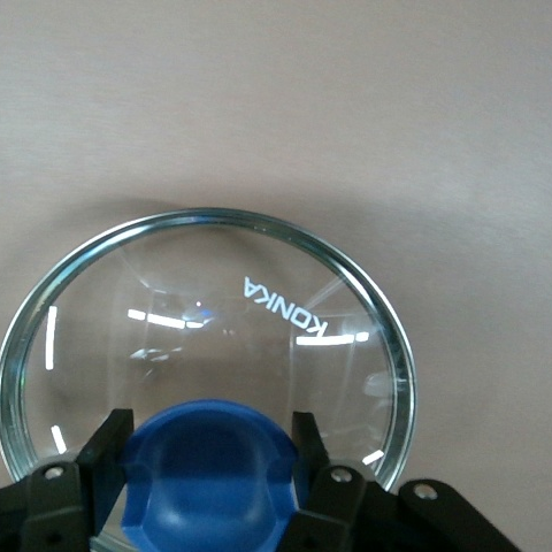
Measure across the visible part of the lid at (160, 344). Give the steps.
Actual span: about 16.9 cm
Edge pixels: (5, 341), (410, 351)
Span in the image = sqrt((410 - 5)^2 + (351 - 341)^2) = 405 px
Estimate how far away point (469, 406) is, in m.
0.247
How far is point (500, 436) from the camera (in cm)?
25.5
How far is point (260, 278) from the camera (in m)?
0.211
